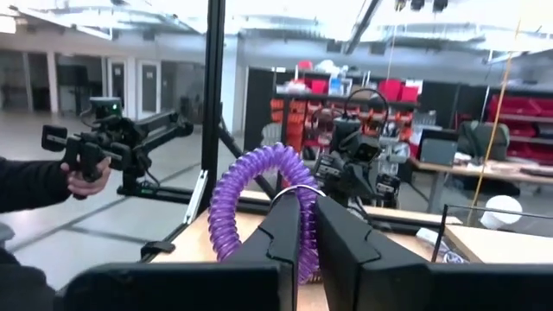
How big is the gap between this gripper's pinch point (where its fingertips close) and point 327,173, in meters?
0.46

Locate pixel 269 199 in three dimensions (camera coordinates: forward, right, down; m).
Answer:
(0.825, -0.026, 0.126)

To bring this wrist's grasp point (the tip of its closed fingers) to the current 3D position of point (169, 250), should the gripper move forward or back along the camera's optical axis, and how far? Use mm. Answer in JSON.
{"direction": "forward", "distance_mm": 441}

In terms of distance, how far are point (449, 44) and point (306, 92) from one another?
2859mm

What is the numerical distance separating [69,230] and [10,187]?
1977mm

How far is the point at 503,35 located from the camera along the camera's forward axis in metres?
3.70

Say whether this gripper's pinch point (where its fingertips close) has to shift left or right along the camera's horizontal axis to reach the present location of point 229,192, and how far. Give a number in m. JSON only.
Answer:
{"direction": "left", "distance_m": 0.027}

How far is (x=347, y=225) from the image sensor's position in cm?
7.6

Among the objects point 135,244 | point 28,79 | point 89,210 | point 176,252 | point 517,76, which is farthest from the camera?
point 28,79

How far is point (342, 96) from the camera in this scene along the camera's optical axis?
222.8 cm

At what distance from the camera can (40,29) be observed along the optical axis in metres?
4.28

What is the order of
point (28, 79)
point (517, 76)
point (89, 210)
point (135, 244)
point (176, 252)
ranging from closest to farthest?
point (176, 252) < point (135, 244) < point (89, 210) < point (517, 76) < point (28, 79)

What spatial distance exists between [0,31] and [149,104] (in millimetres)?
2387

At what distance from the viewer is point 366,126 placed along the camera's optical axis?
2.20 m

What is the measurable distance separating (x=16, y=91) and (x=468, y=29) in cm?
677.1

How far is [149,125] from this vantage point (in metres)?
0.82

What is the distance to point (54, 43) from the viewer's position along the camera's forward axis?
170.12 inches

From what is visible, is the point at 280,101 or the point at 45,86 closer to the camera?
the point at 280,101

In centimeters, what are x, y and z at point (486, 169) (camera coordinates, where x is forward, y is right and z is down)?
(204.5, 153.6, 9.3)

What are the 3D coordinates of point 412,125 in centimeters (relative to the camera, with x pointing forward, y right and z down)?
(219.4, 106.1, -24.8)

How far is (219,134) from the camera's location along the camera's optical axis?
74.5 cm

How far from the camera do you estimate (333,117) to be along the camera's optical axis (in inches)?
87.19

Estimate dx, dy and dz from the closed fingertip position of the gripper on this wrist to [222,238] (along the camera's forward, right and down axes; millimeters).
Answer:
(-19, -28, 8)

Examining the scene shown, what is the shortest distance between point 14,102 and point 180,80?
266.1 centimetres

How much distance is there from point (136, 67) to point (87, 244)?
3.30 metres

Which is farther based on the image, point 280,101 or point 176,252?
point 280,101

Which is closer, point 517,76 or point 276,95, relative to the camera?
point 276,95
